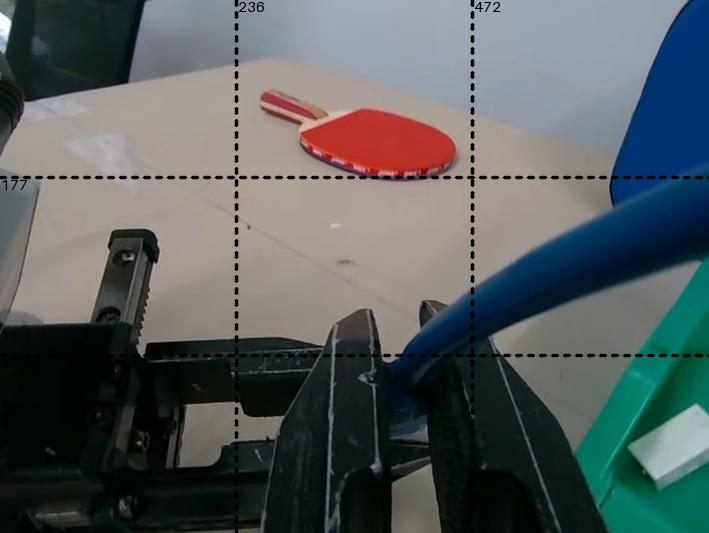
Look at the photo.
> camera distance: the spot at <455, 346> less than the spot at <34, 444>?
yes
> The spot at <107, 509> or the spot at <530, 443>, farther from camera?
spot at <107, 509>
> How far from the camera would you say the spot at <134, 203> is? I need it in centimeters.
36.6
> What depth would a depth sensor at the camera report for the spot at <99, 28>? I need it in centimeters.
84.8
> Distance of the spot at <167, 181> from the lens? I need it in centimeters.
39.7
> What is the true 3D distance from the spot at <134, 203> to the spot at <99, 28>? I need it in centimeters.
67.5
